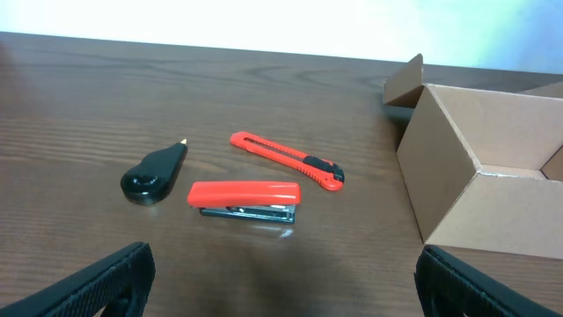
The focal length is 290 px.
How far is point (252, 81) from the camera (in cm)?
48.6
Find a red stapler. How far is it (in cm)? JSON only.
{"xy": [241, 199], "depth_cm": 25.6}
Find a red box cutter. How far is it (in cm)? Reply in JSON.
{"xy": [321, 170], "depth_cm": 31.9}
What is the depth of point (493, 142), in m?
0.347
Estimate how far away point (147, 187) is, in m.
0.278
